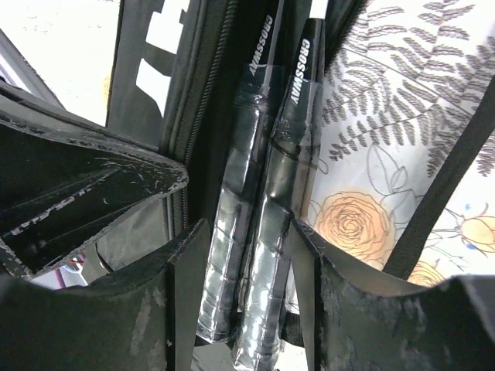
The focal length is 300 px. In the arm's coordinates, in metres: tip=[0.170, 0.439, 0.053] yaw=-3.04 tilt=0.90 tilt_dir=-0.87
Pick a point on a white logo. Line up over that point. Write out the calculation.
White logo: pixel (305, 45)
Going straight down, the gripper lands at: (259, 223)
Offset right in the picture ≈ 0.024 m
Offset up in the picture ≈ 0.083 m
Picture right, in the arm's axes = (cos(yaw), sin(yaw)) = (cos(-3.04), sin(-3.04)) = (-0.995, -0.101)
Picture up, in the arm's axes = (-sin(yaw), cos(yaw)) = (0.101, -0.995)
Move = offset right × picture right + offset up × picture up = 0.024 × (-0.995, -0.101) + 0.083 × (0.101, -0.995) = (-0.015, -0.085) m
Target = tip + move = (0.170, 0.439) + (-0.015, -0.085) = (0.155, 0.354) m
Distance to move = √((-0.015)² + (-0.085)²) = 0.086 m
Lined up before the move (within 0.02 m)? 0.086 ≥ 0.02, so no
